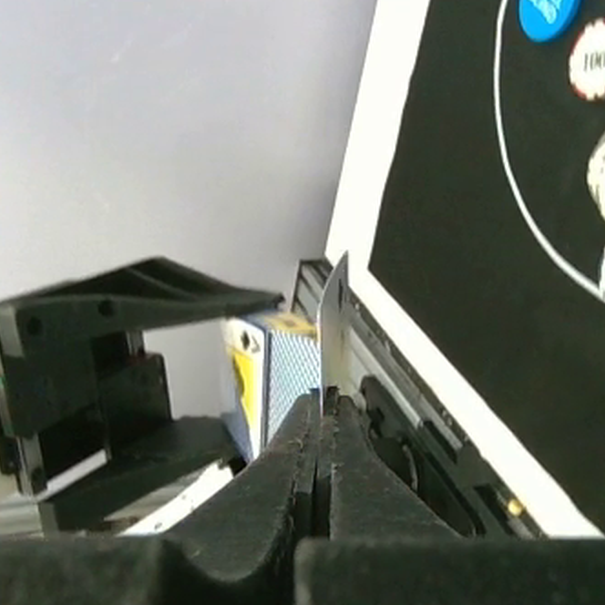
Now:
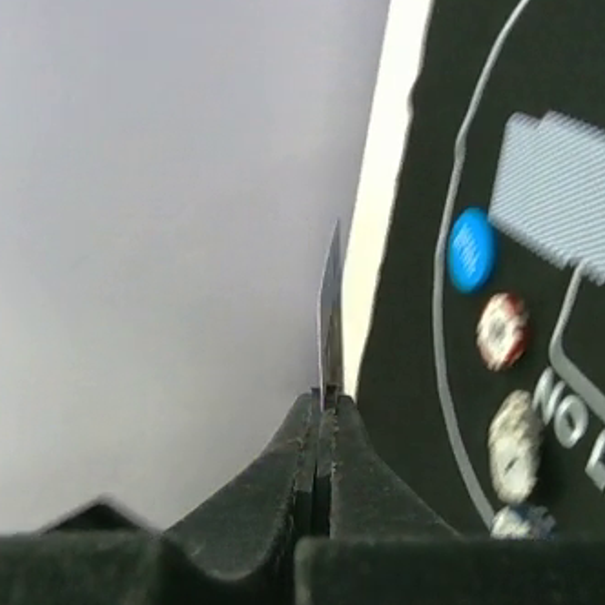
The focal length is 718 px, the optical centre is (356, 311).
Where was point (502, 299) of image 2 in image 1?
[598, 27]
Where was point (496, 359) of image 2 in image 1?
[597, 88]
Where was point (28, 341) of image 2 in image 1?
[9, 170]
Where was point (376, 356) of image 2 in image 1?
[407, 169]
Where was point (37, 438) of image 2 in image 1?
hidden
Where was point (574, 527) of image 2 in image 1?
out of view
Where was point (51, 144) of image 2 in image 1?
out of view
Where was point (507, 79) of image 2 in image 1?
out of view
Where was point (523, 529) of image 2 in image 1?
out of view
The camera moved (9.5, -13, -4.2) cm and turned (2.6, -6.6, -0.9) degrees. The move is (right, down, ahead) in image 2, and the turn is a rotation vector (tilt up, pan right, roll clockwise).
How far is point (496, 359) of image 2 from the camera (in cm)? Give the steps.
In image 1: (597, 88)
Lens distortion: small
With the camera's turn undone = (597, 88) rotated by (-2.6, 6.6, 0.9) degrees = (693, 118)
Shift in y = 118 - 359 = -241 px
Pixels from centre = 118 - 311 = -193 px
Depth = (focal length * move down - pixels from centre * move ahead) / shift = (718 * (-13) - (-193) * (-4.2)) / (-241) = (-9334 - 810.6) / (-241) = -10144.6 / (-241) = 42.1 cm
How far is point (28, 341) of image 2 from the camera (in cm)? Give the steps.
In image 1: (9, 170)
Lens distortion: small
With the camera's turn undone = (9, 170) rotated by (-2.6, 6.6, 0.9) degrees = (110, 205)
Shift in y = 205 - 341 = -136 px
Pixels from centre = 205 - 311 = -106 px
Depth = (focal length * move down - pixels from centre * move ahead) / shift = (718 * (-13) - (-106) * (-4.2)) / (-136) = (-9334 - 445.2) / (-136) = -9779.2 / (-136) = 71.9 cm
